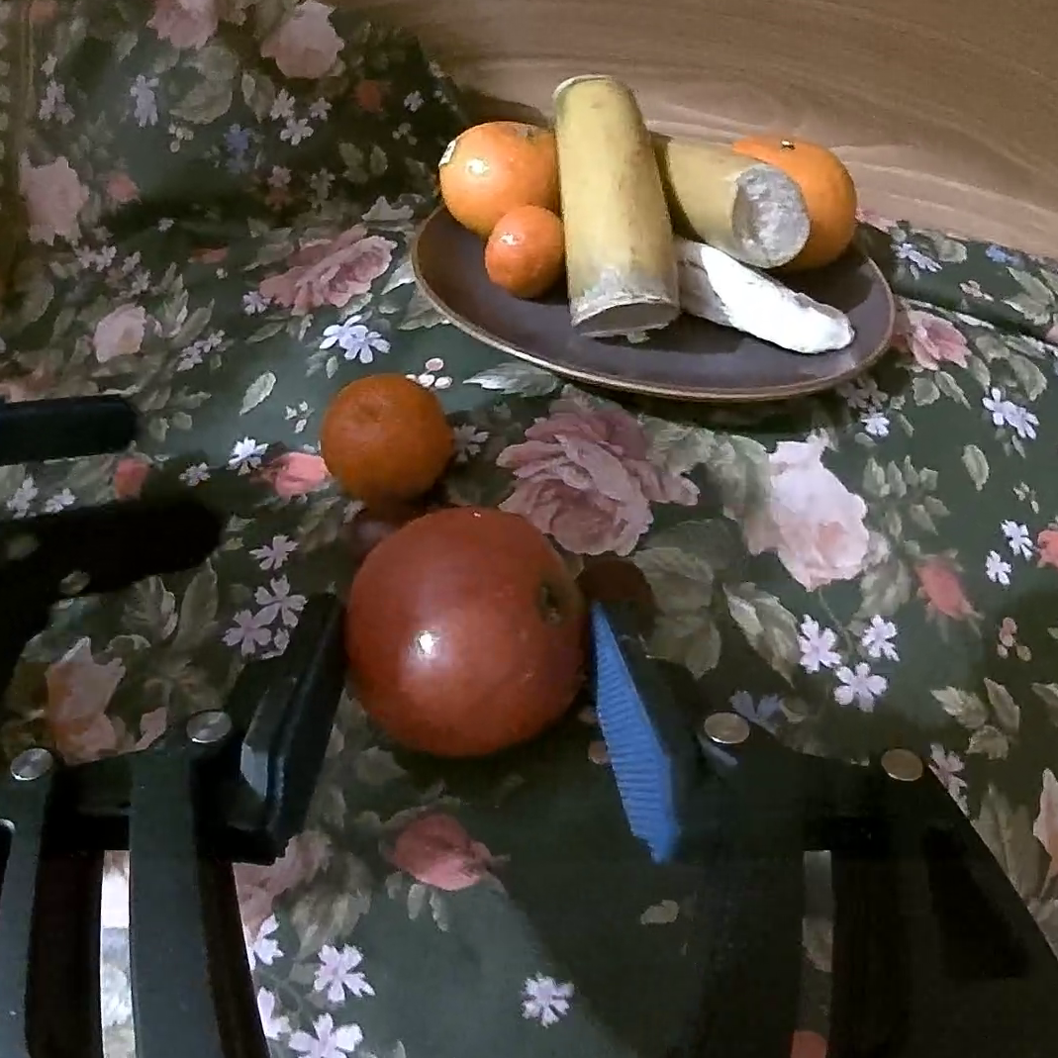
Measured side to side, is the loose mandarin located at (386,436) larger than 20 millimetres?
A) Yes B) No
Answer:
A
depth check: the plate located at (861,328) vs the loose mandarin located at (386,436), which is farther
A) the plate B) the loose mandarin
Answer:
A
